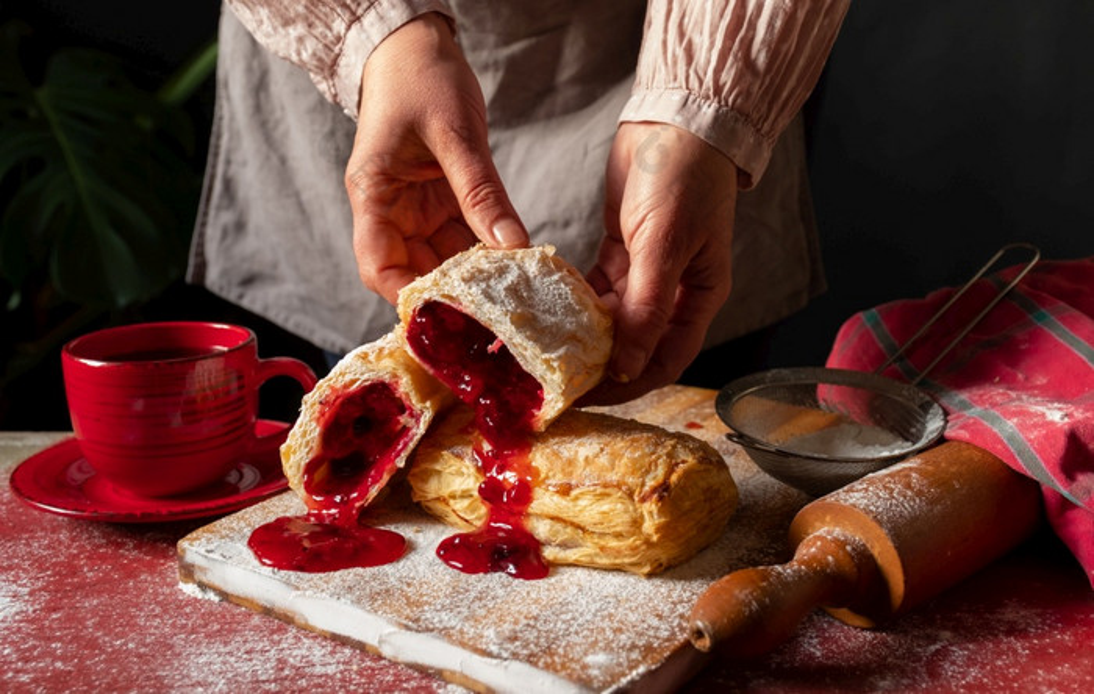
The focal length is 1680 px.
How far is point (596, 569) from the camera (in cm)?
79.6
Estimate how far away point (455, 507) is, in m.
0.836
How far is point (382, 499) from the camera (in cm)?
86.1
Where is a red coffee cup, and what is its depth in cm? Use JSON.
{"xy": [168, 400], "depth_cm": 84.1}
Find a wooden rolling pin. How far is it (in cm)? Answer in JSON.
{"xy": [875, 549], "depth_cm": 75.5}
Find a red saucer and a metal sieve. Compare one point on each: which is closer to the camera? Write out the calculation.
Red saucer: pixel (114, 504), depth ≈ 86.4 cm
Metal sieve: pixel (843, 410), depth ≈ 95.6 cm
Depths: 86.4 < 95.6
Closer: red saucer
